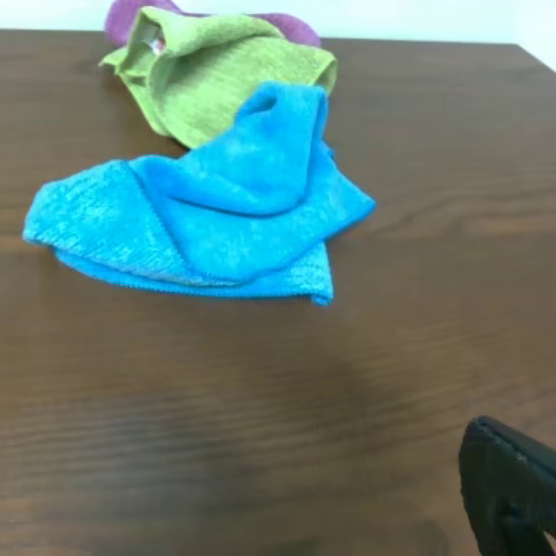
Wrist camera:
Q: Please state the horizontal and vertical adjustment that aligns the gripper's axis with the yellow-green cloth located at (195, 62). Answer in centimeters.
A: 1 cm to the left; 6 cm up
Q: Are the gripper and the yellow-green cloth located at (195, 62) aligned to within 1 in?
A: No
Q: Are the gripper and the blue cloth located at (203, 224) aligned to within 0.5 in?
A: No
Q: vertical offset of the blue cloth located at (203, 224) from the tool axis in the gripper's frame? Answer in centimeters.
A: 3 cm down
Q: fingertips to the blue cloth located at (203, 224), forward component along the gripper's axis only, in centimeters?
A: 22 cm
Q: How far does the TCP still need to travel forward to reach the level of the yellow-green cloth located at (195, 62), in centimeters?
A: 36 cm
